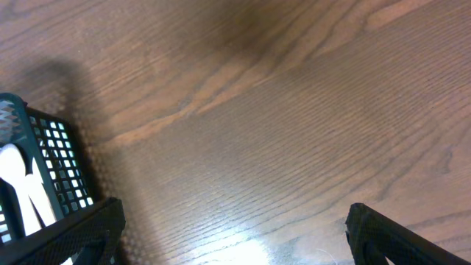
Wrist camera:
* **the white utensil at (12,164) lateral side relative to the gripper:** Left.
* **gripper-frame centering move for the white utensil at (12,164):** Left: 28.2 centimeters / down: 9.2 centimeters.
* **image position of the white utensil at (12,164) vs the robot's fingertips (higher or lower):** Higher.
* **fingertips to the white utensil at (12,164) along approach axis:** 18.2 centimeters.
